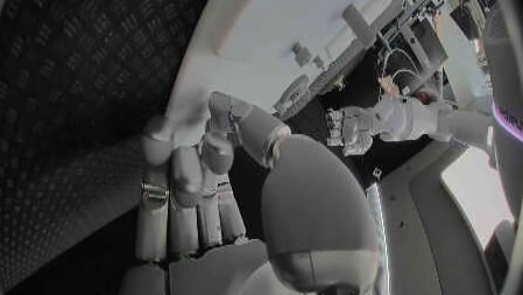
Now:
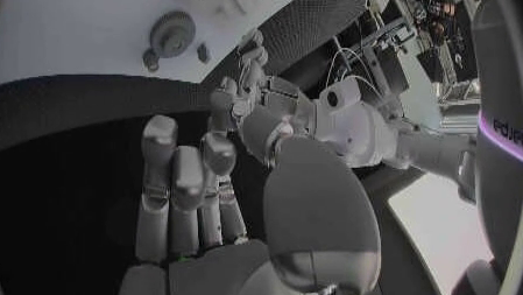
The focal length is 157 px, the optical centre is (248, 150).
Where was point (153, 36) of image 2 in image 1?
[287, 94]
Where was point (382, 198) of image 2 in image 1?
[435, 173]
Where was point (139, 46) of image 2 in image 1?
[274, 100]
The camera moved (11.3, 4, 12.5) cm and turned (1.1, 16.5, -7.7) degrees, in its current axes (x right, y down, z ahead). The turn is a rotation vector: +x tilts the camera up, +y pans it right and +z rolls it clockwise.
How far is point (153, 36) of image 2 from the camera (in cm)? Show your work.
Match in image 1: (287, 94)
Lens distortion: too large to triangulate
Estimated depth ≈ 14.8 cm
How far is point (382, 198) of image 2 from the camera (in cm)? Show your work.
Match in image 1: (435, 173)
Lens distortion: too large to triangulate
Estimated depth ≈ 212.4 cm
